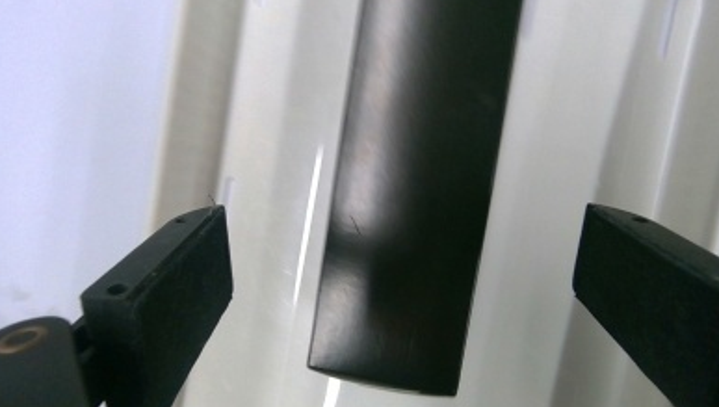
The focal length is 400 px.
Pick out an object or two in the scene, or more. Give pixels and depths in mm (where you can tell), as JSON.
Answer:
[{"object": "long black bar", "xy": [420, 164]}, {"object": "shallow white tray", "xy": [272, 118], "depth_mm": 187}]

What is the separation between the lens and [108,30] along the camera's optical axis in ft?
0.65

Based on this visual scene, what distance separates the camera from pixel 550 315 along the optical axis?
0.17 meters

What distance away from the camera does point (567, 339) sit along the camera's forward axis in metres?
0.17

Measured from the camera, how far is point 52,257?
20.7 cm

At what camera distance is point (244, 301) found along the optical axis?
19.4 centimetres

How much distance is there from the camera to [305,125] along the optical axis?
0.18 meters

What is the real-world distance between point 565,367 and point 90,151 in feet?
0.81

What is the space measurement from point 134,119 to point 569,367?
0.763ft

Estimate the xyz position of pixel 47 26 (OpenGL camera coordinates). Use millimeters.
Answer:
(-157, 89, -201)

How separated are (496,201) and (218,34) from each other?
0.465 feet

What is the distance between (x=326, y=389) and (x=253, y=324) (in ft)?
0.15

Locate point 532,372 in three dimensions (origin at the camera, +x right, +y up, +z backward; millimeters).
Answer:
(76, -75, -178)

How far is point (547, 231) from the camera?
0.571 feet

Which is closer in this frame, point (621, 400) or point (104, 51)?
point (621, 400)

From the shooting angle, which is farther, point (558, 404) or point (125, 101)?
point (125, 101)

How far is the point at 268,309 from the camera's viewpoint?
193 millimetres
